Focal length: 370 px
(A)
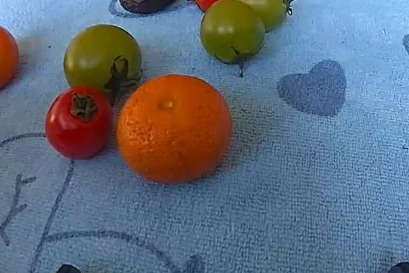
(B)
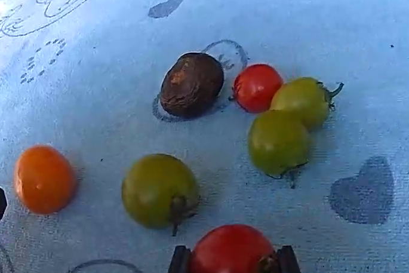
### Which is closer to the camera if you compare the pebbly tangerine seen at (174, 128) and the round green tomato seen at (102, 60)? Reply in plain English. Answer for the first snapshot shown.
Weighing the pebbly tangerine seen at (174, 128) against the round green tomato seen at (102, 60) for camera distance, the nearer is the pebbly tangerine.

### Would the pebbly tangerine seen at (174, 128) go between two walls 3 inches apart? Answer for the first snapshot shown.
yes

